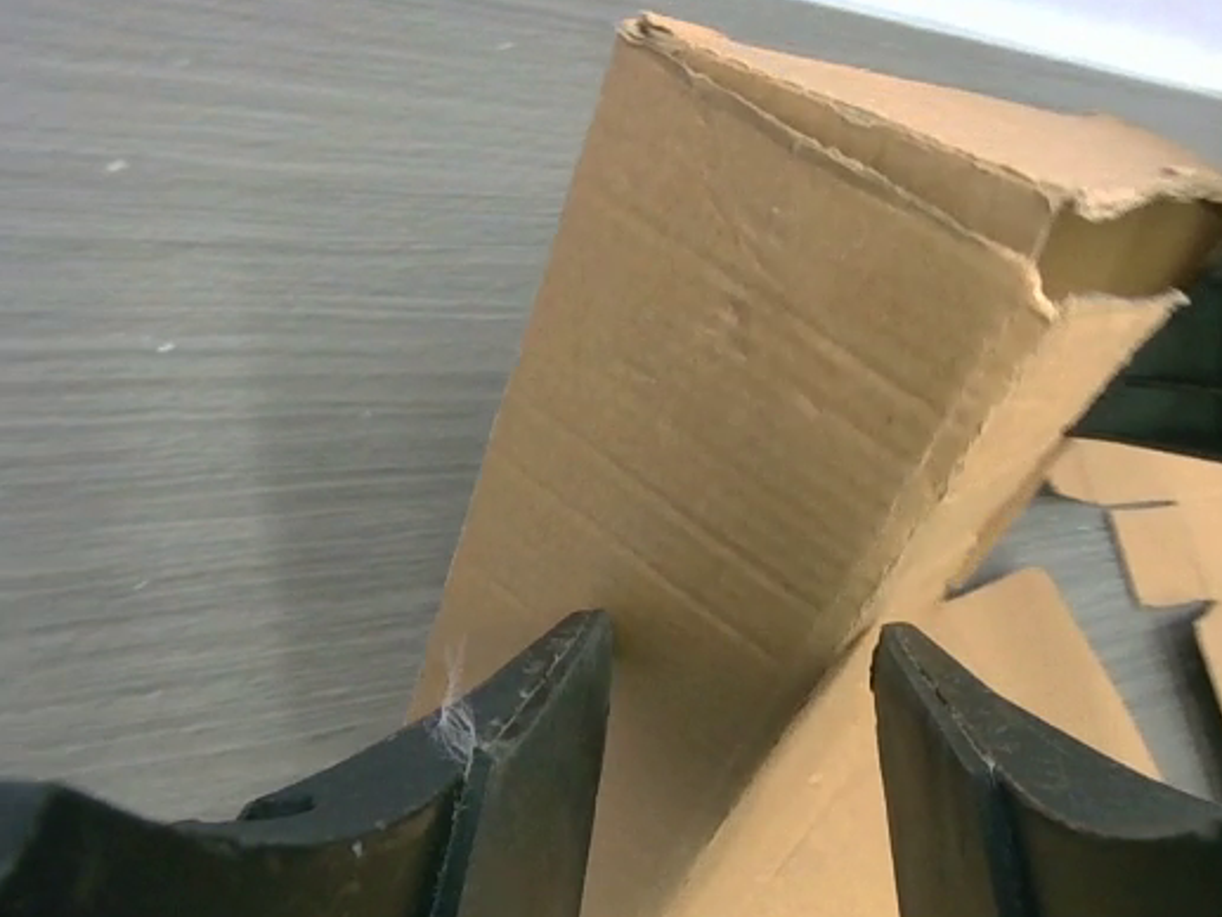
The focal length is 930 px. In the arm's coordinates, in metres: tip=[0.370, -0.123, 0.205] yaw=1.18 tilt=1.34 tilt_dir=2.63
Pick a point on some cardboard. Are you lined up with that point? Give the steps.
Cardboard: pixel (837, 298)
Spot straight below the gripper: (735, 627)
Error right in the image ≈ -0.007 m (measured parallel to the ground, though from here the point appears right of the landing spot)
Error up in the image ≈ 0.033 m
Image right, in the arm's axes = (cos(yaw), sin(yaw)) = (cos(1.18), sin(1.18)) = (0.381, 0.925)
Image up, in the arm's axes = (-sin(yaw), cos(yaw)) = (-0.925, 0.381)
Move = error right × image right + error up × image up = -0.007 × (0.381, 0.925) + 0.033 × (-0.925, 0.381) = (-0.033, 0.006) m
Target = tip + move = (0.370, -0.123) + (-0.033, 0.006) = (0.337, -0.117) m
Distance to move = √((-0.033)² + 0.006²) = 0.034 m
Lined up (within 0.02 m)? 0.034 ≥ 0.02, so no
